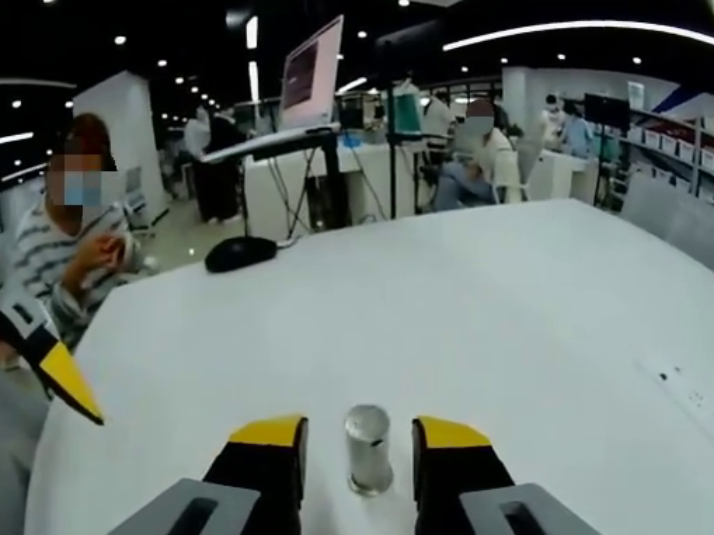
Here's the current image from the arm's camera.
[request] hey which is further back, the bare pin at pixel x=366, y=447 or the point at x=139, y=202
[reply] I'd go with the point at x=139, y=202.
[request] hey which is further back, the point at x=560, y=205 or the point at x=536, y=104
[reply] I'd go with the point at x=536, y=104.
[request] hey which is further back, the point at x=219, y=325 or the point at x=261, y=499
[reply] I'd go with the point at x=219, y=325.
